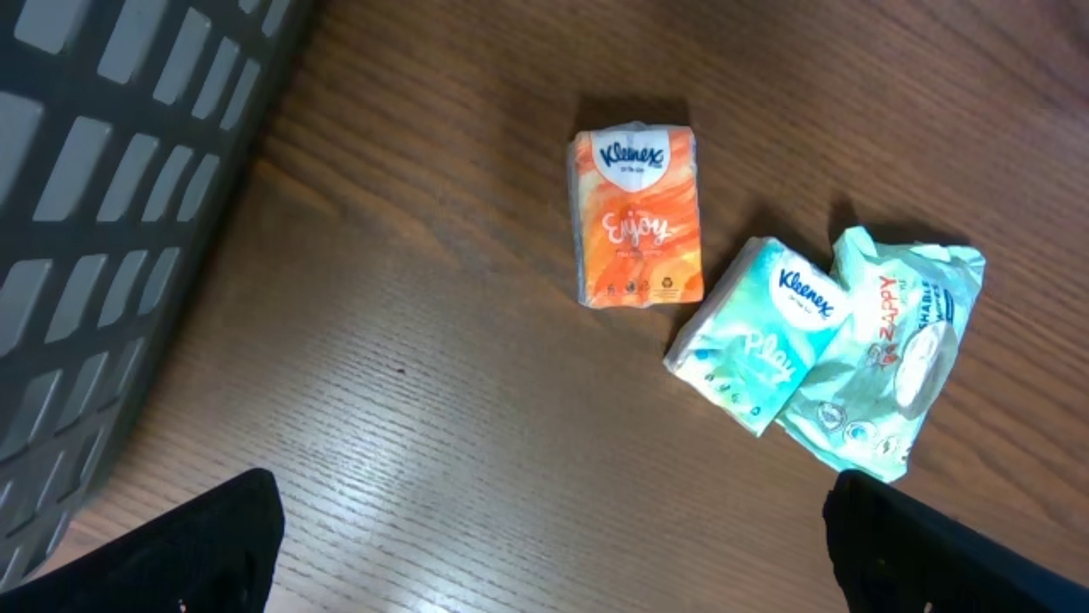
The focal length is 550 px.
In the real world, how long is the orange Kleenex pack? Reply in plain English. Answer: Measured along its longest side, the orange Kleenex pack is about 75 mm.
